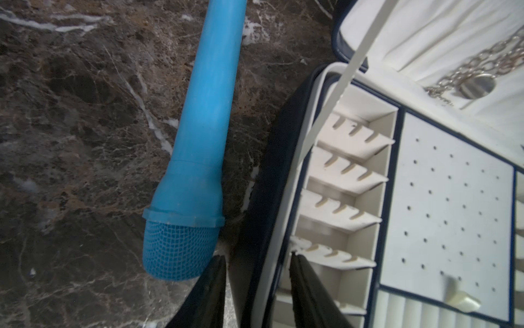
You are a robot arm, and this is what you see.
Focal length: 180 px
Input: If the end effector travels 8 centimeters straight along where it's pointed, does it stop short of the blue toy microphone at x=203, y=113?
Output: No.
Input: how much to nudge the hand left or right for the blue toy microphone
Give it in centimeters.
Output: Roughly 3.6 centimeters to the left for the blue toy microphone.
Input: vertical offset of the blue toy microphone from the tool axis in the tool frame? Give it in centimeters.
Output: A correction of 5.8 centimeters up.
